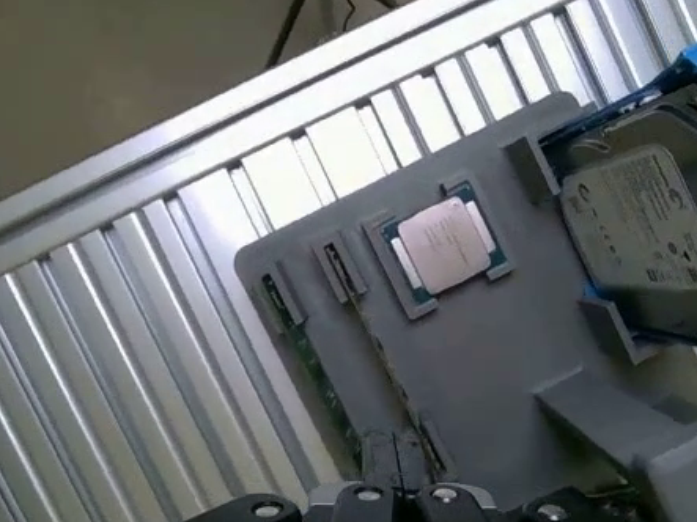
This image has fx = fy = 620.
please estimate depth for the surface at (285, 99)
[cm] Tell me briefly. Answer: Relative to the camera, the surface at (285, 99) sits at a depth of 35.0 centimeters.
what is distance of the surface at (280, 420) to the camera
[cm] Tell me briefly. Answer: From the lens, the surface at (280, 420) is about 35.2 centimeters away.
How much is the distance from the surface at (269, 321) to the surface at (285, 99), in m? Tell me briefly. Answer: The distance from the surface at (269, 321) to the surface at (285, 99) is 0.125 meters.
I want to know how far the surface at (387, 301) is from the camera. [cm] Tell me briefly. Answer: Measured from the camera, the surface at (387, 301) is 34.0 centimeters away.
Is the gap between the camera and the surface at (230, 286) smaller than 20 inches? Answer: Yes.
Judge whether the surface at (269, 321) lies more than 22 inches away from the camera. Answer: No.
